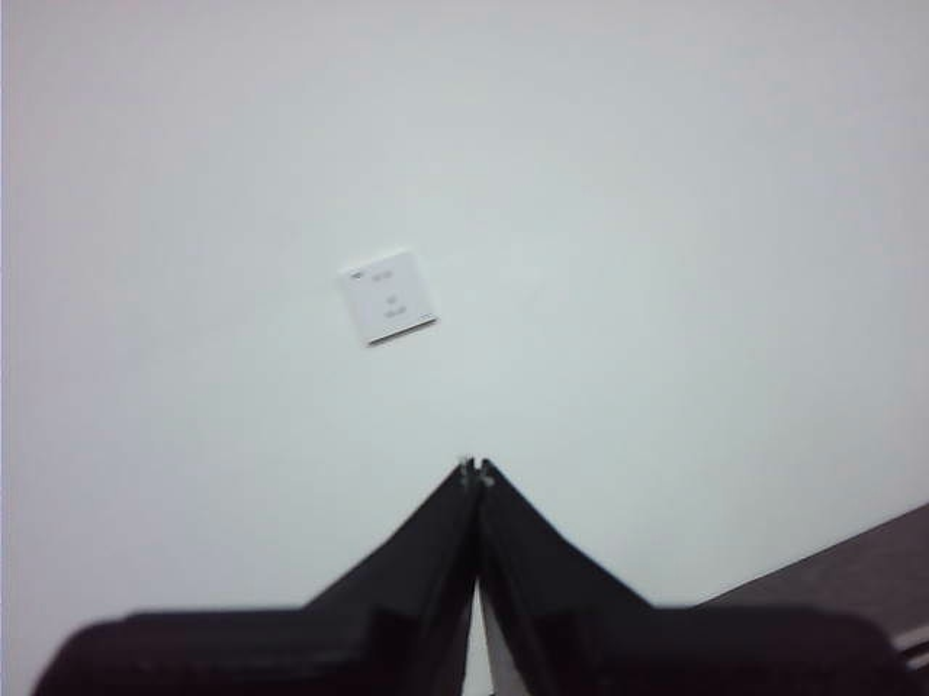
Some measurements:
### Before I do anything, I need to know how wide the wall socket is.
Approximately 0.100 m.

